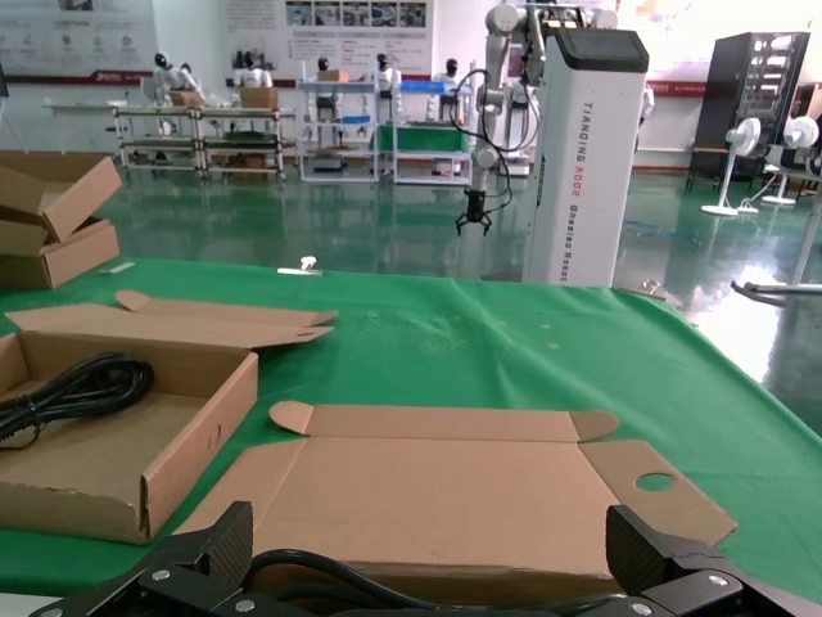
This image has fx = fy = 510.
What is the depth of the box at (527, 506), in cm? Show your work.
True size ≈ 34.6 cm
Edge pixels: (205, 497), (724, 513)
Size in the image = sqrt((724 - 205)^2 + (513 - 497)^2) = 519 px
Depth = focal length * true size / size in the image = 510 * 34.6 / 519 = 34.0 cm
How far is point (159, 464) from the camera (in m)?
0.308
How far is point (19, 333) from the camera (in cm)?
47.5
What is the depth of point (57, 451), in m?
0.395
